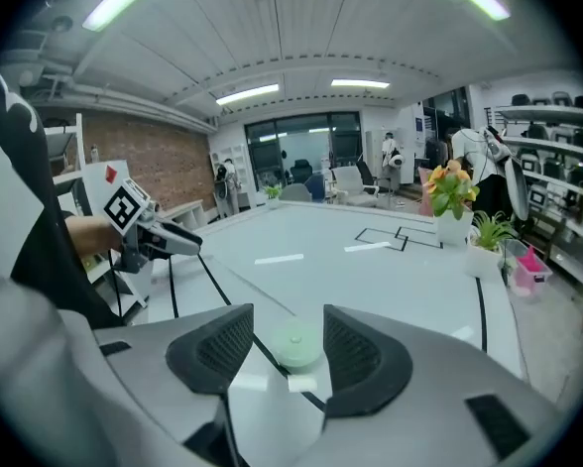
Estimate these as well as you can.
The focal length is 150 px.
Q: How far is point (357, 120) from where the picture was taken?
A: Somewhere near 3.79 meters.
Q: Please determine whether point (377, 127) is closer to the camera than point (170, 261). True or false?
A: false
Q: How far back from point (315, 234) is point (394, 126) along the optical axis?
A: Just about 3.17 meters.
Q: Give me the depth of point (236, 109).
A: It's about 3.32 meters away.
Q: how far away is point (196, 189) from the camera in this shot
A: 3.29 meters, roughly.
